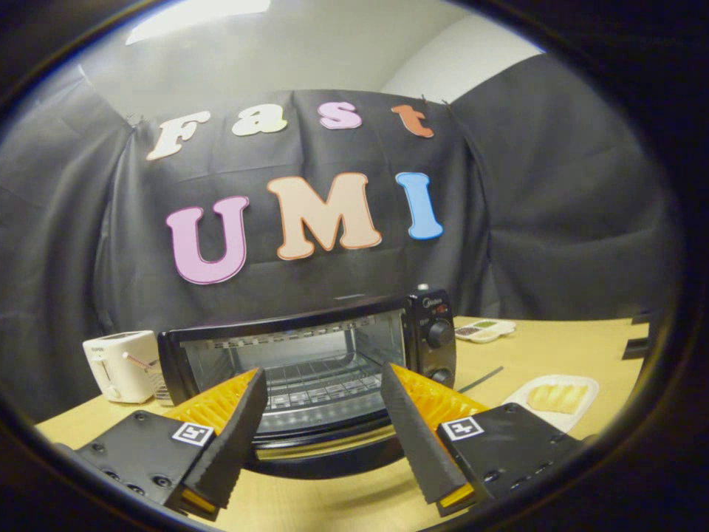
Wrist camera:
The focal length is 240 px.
depth of point x=432, y=188 approximately 0.912 metres
Give me the depth of point x=428, y=283. approximately 0.860 metres
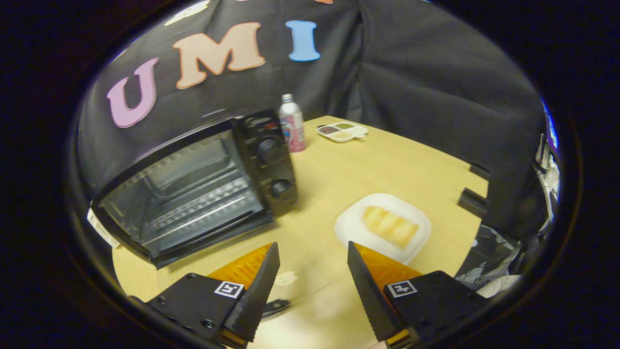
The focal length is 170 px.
depth of point x=180, y=229 approximately 0.221 metres
Give me the depth of point x=319, y=204. approximately 0.314 metres
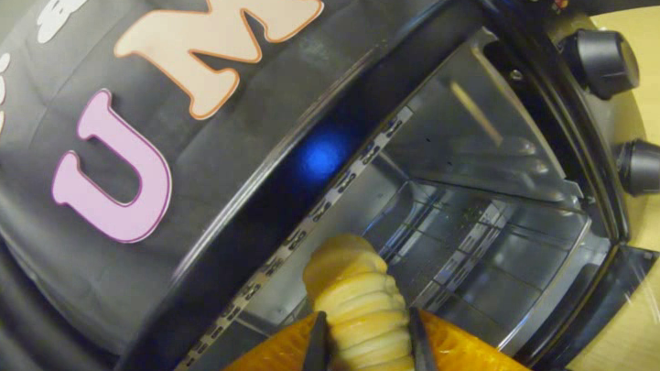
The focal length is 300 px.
depth of point x=195, y=147 approximately 0.535 metres
Give me the depth of point x=603, y=106. approximately 0.083 metres
